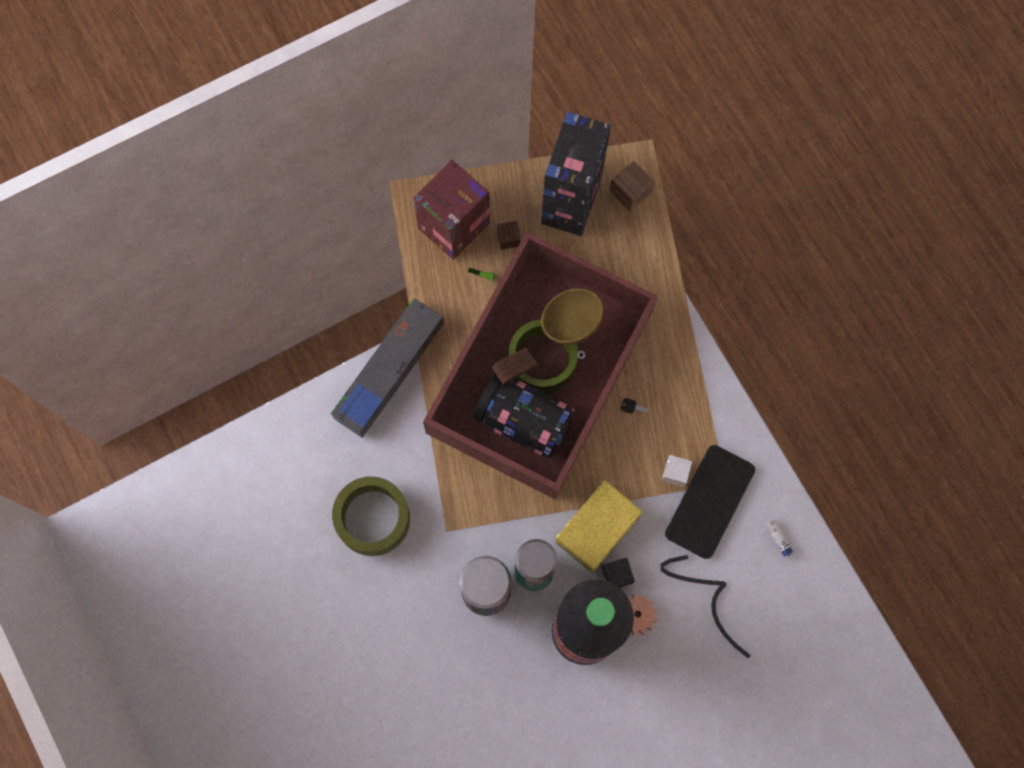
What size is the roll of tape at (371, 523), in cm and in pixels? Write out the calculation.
Physical size ≈ 10.4 cm
Edges: (371, 476), (371, 555)
Apparent size = 555 − 476 = 79 px
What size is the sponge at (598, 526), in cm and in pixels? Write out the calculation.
Physical size ≈ 10.5 cm
Edges: (573, 556), (624, 496)
Apparent size = √((624 − 573)² + (556 − 496)²) = 79 px
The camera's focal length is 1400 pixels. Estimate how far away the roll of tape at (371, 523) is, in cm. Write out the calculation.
Depth = focal length × physical size / apparent size = 1400 × 10.4 / 79 = 184.3 cm
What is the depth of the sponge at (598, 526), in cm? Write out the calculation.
Depth = focal length × physical size / apparent size = 1400 × 10.5 / 79 = 186.1 cm
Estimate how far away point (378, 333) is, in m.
2.803
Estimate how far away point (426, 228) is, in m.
1.948
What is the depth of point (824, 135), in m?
2.915
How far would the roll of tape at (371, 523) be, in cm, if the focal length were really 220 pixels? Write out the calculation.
Depth = focal length × physical size / apparent size = 220 × 10.4 / 79 = 29.0 cm
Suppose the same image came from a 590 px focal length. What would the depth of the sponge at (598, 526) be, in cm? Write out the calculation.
Depth = focal length × physical size / apparent size = 590 × 10.5 / 79 = 78.4 cm
